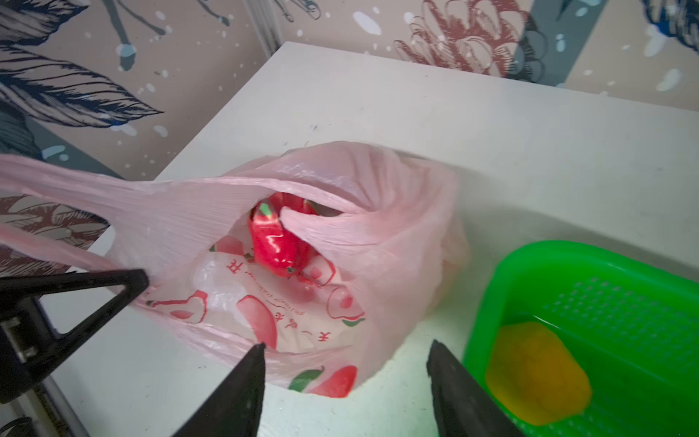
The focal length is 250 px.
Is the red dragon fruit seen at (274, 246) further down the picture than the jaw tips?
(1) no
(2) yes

1

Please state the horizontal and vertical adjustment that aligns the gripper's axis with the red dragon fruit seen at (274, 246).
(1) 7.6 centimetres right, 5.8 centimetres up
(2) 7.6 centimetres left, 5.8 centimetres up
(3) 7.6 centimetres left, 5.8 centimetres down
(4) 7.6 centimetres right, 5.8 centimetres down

3

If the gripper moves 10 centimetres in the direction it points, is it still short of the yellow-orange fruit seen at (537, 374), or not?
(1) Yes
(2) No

2

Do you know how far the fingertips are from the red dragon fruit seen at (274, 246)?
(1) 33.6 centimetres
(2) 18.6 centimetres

2

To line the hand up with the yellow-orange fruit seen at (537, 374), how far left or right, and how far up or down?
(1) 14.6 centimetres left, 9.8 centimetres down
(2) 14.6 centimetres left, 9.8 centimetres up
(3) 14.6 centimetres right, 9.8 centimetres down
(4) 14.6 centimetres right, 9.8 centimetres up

3

